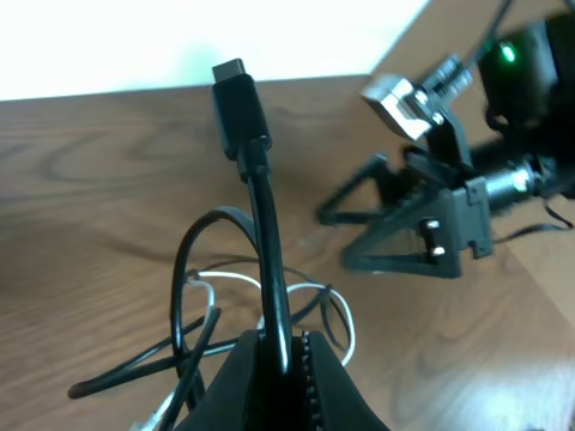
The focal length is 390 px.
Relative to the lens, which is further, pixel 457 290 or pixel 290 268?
pixel 457 290

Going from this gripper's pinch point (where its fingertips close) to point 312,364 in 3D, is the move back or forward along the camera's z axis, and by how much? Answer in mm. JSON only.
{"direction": "back", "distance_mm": 20}

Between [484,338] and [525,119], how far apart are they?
20.12 inches

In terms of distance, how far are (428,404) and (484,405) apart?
12.3 cm

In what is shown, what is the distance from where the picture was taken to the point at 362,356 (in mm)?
516

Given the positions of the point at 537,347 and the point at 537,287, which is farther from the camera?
the point at 537,287

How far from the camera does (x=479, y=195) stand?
25.3 cm

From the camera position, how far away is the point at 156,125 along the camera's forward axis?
1.794 ft

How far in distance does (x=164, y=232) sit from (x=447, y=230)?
0.331 metres

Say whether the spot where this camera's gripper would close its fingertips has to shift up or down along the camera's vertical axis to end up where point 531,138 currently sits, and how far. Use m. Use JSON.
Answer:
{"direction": "up", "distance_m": 0.090}

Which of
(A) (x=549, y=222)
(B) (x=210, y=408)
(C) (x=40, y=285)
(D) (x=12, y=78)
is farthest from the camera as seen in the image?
(A) (x=549, y=222)

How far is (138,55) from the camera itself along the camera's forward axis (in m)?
0.509

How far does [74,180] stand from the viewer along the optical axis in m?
0.440

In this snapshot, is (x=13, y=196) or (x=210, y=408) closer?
(x=210, y=408)

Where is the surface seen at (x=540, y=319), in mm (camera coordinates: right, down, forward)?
(527, 216, 806)

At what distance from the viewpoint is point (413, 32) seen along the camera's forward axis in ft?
2.929

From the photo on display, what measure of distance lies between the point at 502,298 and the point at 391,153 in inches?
14.57

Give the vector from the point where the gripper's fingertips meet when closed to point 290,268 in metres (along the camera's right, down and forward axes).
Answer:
(0.005, 0.039, 0.439)

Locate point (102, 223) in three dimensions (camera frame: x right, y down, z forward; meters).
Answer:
(-0.206, 0.009, 0.429)

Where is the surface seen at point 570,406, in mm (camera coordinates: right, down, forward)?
(509, 344, 696)

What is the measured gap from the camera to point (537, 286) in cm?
87.0

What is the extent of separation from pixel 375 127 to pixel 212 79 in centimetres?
40.2

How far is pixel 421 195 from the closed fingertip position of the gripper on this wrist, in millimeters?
176

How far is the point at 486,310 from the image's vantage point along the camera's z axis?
72.1 cm

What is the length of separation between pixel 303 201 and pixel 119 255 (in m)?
0.298

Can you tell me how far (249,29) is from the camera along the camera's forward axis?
23.40 inches

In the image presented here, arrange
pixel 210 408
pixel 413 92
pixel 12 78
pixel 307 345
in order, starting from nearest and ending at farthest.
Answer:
pixel 210 408 < pixel 307 345 < pixel 413 92 < pixel 12 78
